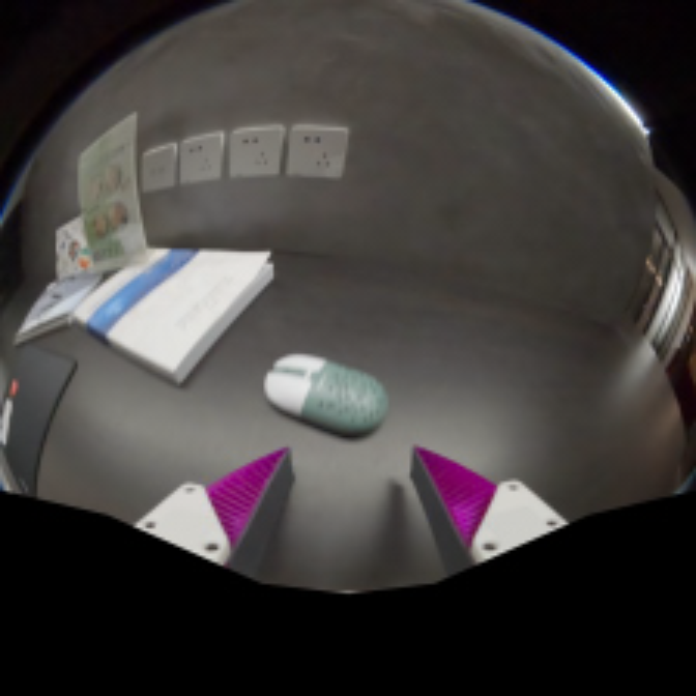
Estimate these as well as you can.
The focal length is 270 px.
### what's the real distance point column 243, row 209 to point column 520, row 240
A. 0.51m
B. 0.72m
A

### Let me know the depth of point column 243, row 209.
A. 0.24m
B. 0.40m
C. 0.67m
B

### Is point column 278, row 243 at a shallower depth than point column 290, row 287?
A. No
B. Yes
A

### How far away does point column 520, row 240 sit from the point where this was shot?
A. 0.21m
B. 0.41m
B

